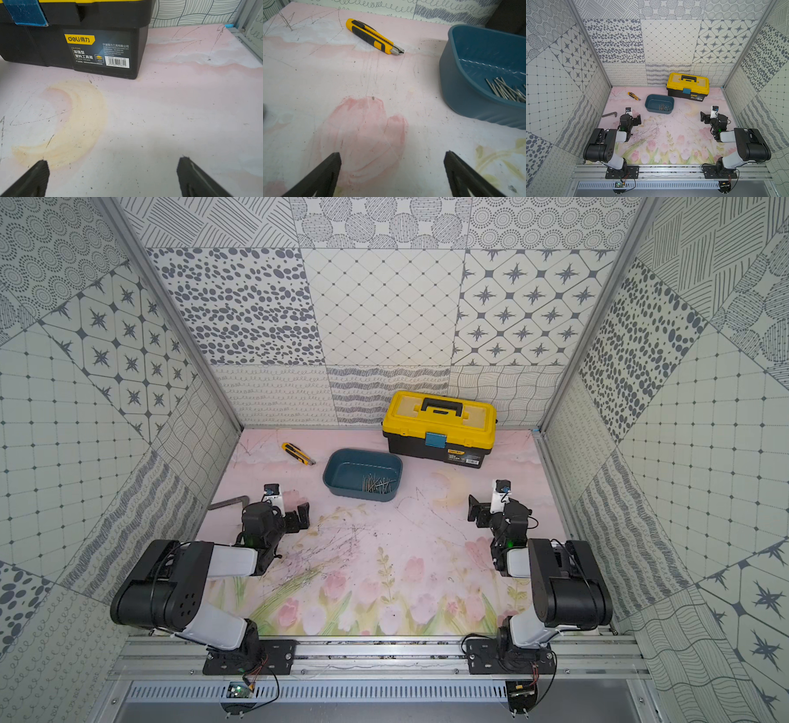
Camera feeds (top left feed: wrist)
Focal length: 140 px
Compute the depth of the spot at 167,63 in camera coordinates. In inches, please.
11.2 inches
Where along the depth axis is the yellow-and-black toolbox at pixel 51,17, counting from the camera (inches)?
7.0 inches
What's the camera depth reading for the spot at 69,184 (inches)?
6.3 inches
